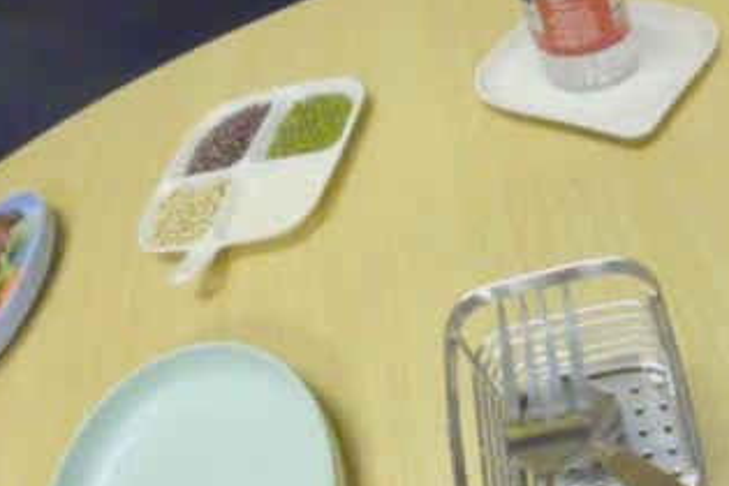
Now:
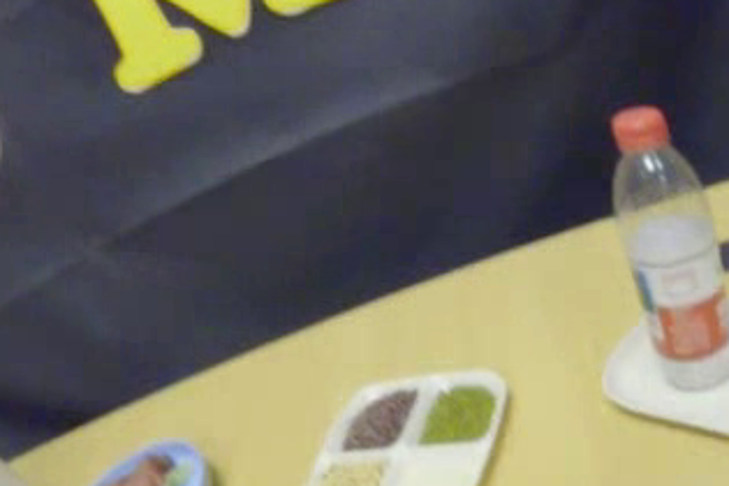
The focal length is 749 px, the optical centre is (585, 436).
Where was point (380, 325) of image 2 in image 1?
[242, 45]
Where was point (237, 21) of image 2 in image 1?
out of view
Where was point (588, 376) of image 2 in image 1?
[459, 76]
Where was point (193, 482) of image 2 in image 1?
[36, 232]
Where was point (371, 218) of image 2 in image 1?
out of view
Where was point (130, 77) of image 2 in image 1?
out of view
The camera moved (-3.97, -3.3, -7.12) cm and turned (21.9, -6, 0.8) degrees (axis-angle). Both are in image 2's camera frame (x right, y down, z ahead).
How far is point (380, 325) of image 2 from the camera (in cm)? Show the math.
Same point in image 1: (242, 45)
Lens distortion: too large to triangulate
Depth by eye ≈ 77.8 cm
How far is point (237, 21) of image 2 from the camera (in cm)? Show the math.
Same point in image 1: out of view, so can't triangulate
Depth by eye ≈ 64.6 cm
